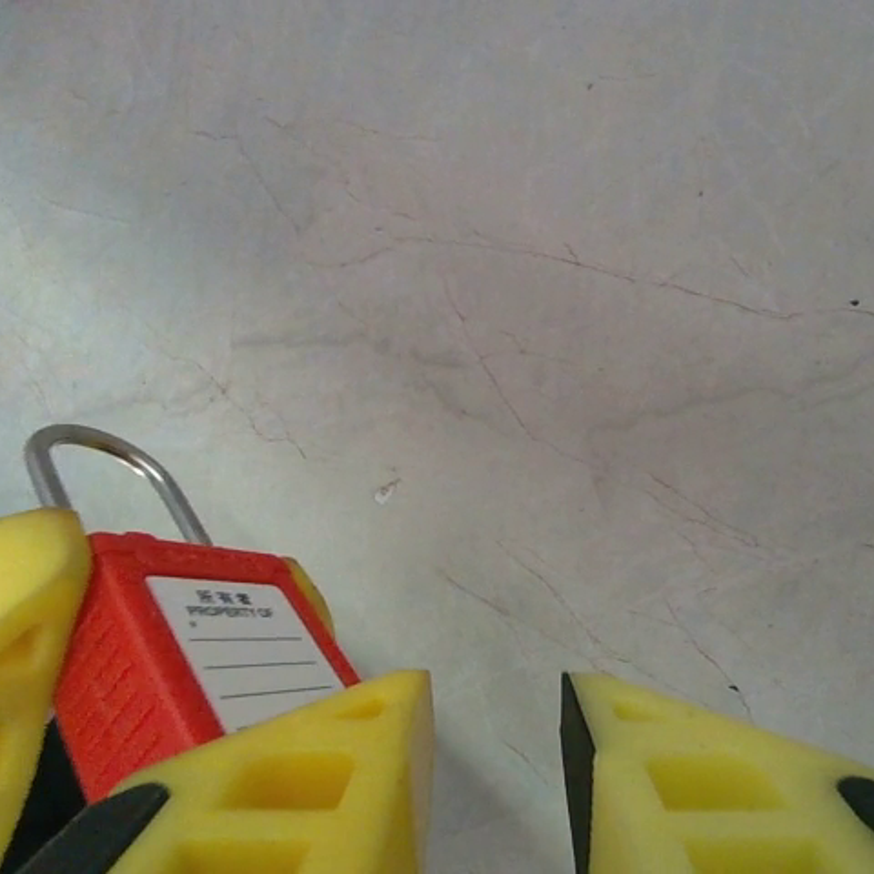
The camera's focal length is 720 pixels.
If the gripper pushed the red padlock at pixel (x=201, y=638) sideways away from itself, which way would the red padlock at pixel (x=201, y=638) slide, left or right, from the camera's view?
left

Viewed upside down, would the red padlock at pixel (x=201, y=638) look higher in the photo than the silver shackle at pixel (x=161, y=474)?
yes

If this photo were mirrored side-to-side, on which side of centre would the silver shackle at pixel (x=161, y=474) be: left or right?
right

